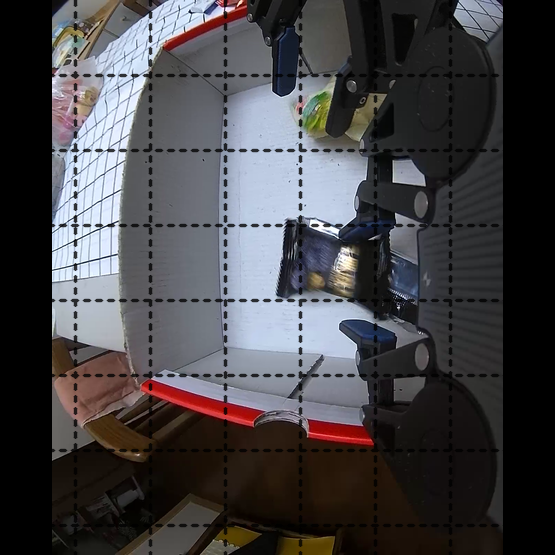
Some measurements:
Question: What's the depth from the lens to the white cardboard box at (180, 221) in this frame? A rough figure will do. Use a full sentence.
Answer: From the viewpoint of this photo, the white cardboard box at (180, 221) is 7 inches away.

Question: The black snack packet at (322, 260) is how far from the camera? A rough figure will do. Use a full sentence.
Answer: From the viewpoint of this photo, the black snack packet at (322, 260) is 6 inches away.

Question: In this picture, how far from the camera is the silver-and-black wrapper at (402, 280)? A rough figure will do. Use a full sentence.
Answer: The photo places the silver-and-black wrapper at (402, 280) at a depth of 6 inches.

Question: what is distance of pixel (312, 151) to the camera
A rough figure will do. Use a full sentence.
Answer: The camera is separated from pixel (312, 151) by 8 inches.

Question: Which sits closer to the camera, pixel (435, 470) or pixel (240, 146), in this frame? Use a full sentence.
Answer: The nearer to the camera, of pixel (435, 470) and pixel (240, 146), is pixel (435, 470).

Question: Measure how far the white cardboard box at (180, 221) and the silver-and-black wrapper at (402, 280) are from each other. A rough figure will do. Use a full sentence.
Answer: The vector from the white cardboard box at (180, 221) to the silver-and-black wrapper at (402, 280) has a length of 7 inches.

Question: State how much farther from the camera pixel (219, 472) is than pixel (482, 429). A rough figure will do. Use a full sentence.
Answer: The front-to-back separation from pixel (482, 429) back to pixel (219, 472) is 46 inches.

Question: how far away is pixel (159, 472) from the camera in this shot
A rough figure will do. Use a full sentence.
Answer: From the viewpoint of this photo, pixel (159, 472) is 58 inches away.

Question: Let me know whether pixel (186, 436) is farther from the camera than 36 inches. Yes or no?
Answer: Yes.

